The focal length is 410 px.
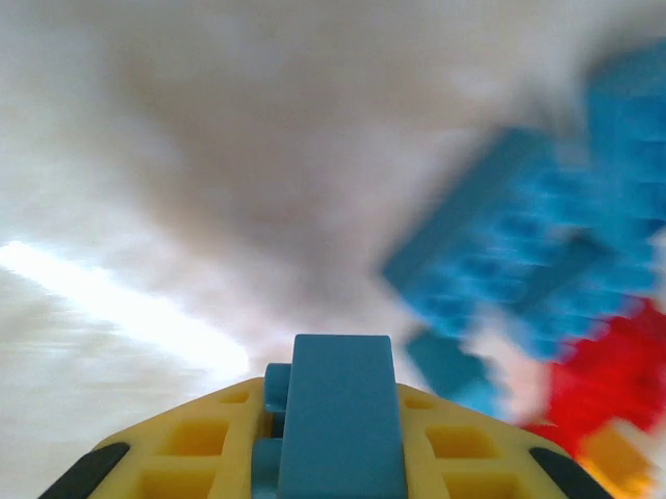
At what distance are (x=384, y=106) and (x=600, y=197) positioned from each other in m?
0.089

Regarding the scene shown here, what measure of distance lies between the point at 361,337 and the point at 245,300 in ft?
0.174

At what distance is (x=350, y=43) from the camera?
0.097m

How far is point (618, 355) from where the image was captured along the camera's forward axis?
0.185 metres

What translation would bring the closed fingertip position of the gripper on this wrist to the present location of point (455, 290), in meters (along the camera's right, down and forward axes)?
(0.038, -0.023, 0.030)

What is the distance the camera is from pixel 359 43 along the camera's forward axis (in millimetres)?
98

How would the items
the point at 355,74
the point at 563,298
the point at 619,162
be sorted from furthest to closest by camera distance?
the point at 563,298
the point at 619,162
the point at 355,74

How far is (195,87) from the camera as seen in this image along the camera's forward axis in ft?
0.297

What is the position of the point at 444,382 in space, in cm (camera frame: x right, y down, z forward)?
(4.2, 4.5, 14.3)

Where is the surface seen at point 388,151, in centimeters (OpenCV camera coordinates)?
(1.8, -2.9, 11.6)

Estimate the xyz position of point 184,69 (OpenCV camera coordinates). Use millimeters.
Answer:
(-31, -40, 88)

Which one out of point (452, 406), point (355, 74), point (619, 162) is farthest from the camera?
point (619, 162)

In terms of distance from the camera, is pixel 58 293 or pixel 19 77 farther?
pixel 58 293

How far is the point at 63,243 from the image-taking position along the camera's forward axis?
0.318ft

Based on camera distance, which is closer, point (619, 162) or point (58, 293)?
point (58, 293)

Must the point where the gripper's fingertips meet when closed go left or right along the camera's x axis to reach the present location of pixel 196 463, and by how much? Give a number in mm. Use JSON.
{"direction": "left", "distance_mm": 20}

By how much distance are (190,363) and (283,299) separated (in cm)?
3.5

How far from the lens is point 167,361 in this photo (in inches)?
4.91

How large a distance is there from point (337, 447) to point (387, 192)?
0.078m

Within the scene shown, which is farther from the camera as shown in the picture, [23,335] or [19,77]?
[23,335]

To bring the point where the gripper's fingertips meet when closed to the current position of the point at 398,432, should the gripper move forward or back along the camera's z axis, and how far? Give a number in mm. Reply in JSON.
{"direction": "back", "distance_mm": 27}

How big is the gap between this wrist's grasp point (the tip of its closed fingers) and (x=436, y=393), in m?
0.063

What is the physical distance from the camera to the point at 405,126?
0.114m

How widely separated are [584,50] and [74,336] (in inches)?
6.64

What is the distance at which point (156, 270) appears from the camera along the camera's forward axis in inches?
4.29

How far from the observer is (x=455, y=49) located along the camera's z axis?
0.352ft

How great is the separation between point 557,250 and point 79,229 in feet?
0.536
